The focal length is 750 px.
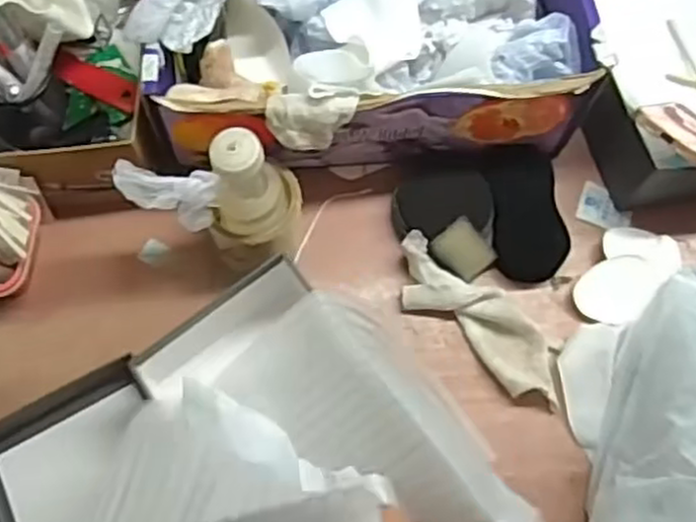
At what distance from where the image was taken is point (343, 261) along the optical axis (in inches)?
31.40

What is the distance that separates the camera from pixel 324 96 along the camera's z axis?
0.63 meters

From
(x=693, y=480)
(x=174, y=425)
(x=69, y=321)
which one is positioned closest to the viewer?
(x=693, y=480)

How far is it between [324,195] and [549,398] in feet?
0.91

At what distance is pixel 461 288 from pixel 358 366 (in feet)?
0.47

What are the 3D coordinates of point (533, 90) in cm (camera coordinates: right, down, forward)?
(15.7, -14.7, 63.8)

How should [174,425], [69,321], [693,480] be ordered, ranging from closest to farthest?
[693,480] < [174,425] < [69,321]

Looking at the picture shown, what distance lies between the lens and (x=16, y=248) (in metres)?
0.64

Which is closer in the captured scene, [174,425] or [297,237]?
[174,425]

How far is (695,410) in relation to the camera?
0.57m

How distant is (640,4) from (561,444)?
0.46 metres

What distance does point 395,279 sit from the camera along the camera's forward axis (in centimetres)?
72.4

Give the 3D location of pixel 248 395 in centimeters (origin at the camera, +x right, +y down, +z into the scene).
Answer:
(-8.5, 11.0, 64.1)

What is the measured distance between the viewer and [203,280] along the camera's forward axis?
709 mm

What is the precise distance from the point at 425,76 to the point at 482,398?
29.4 cm

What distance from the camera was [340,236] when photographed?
31.28 inches

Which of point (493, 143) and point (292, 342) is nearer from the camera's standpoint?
point (292, 342)

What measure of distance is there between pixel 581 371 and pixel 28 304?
20.24 inches

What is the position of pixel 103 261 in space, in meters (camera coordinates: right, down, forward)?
(-0.239, 0.000, 0.716)

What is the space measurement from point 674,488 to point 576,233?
0.26m

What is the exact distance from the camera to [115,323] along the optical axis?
0.71m

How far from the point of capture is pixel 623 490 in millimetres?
576

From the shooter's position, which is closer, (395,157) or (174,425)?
(174,425)
